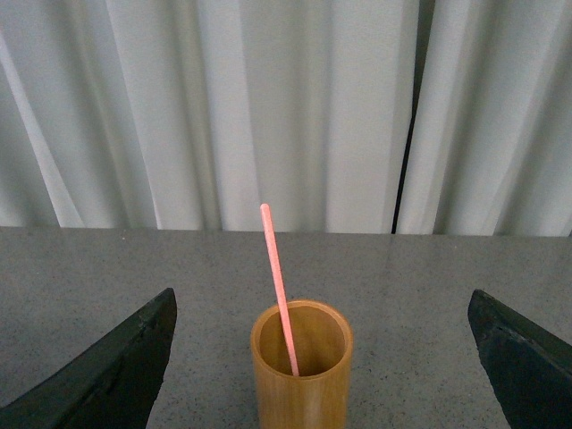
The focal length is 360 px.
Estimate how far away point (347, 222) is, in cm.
65.4
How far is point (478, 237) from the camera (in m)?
0.639
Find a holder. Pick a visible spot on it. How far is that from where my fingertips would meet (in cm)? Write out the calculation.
Where the fingertips would meet: at (314, 299), depth ≈ 10.0 cm
Holder: at (300, 398), depth ≈ 25.8 cm
Forward = object depth − fingertip depth = 25.8 − 10.0 = 15.8 cm
Right of the fingertips ≈ 0.3 cm
Down from the fingertips ≈ 10.8 cm
Total distance = √(forward² + right² + down²) = √(15.8² + 0.3² + 10.8²) = 19.1 cm
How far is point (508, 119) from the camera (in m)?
0.536
